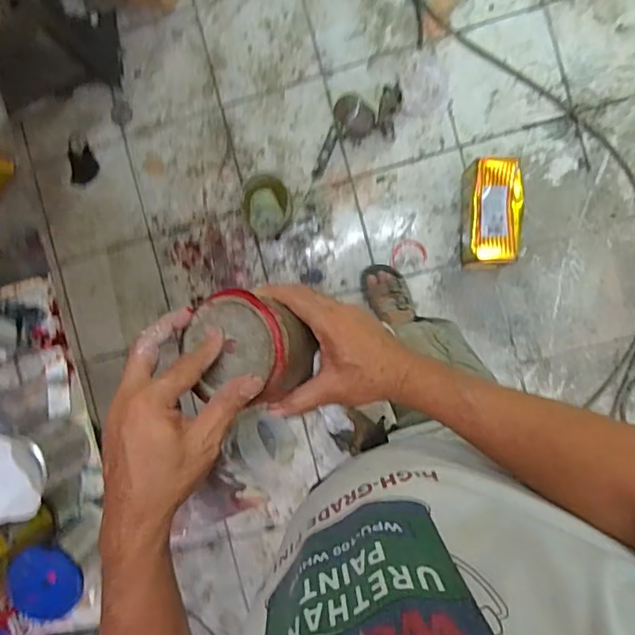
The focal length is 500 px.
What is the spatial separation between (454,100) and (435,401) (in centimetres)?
114.7

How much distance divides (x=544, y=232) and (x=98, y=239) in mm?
1230

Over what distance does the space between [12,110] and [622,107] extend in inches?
64.19

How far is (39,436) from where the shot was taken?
0.725 m

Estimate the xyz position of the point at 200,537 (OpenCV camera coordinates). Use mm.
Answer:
(-340, 627, 1438)

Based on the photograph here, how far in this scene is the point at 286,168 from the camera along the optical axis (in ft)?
4.566

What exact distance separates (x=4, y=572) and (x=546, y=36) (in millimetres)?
1614

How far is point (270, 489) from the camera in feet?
4.365

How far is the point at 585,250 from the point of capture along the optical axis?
1333 millimetres

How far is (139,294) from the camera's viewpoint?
142.7cm

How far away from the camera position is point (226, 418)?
373 mm

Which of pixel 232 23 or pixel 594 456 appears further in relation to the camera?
pixel 232 23

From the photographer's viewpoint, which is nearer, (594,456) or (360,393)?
(594,456)

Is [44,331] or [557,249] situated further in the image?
[557,249]

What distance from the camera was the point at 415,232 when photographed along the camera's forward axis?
1.374 metres

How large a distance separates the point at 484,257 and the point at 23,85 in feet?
4.324

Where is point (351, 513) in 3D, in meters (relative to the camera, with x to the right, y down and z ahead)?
(0.024, 0.147, 0.386)

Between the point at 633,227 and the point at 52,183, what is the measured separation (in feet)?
5.202

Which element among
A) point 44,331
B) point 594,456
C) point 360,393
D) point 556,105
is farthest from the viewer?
point 556,105

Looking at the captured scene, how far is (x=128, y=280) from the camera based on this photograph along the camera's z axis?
4.679 feet

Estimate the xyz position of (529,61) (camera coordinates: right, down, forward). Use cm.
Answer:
(55.2, -67.5, 134.2)

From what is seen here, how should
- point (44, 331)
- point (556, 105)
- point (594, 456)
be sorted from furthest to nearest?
point (556, 105)
point (44, 331)
point (594, 456)

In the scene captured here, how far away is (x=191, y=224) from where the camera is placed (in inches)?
55.83
